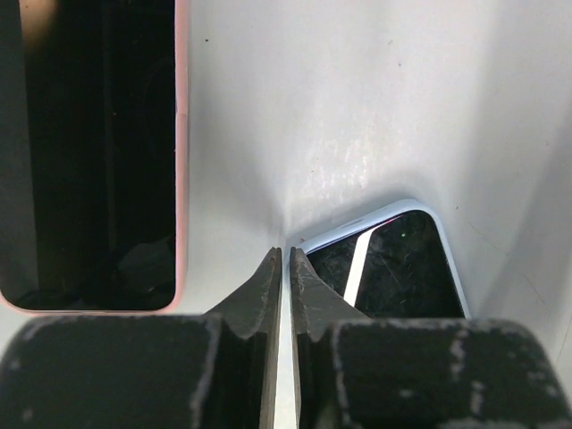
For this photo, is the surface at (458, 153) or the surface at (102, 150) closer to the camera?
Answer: The surface at (102, 150)
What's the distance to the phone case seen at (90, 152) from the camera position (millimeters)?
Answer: 128 millimeters
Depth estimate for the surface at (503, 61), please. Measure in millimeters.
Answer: 146 millimeters
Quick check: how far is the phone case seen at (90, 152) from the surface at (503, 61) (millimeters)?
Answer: 170 millimeters
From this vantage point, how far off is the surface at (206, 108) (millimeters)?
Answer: 138 millimeters
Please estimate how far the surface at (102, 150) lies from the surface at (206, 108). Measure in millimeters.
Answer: 42 millimeters
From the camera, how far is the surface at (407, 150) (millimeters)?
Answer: 152 millimeters
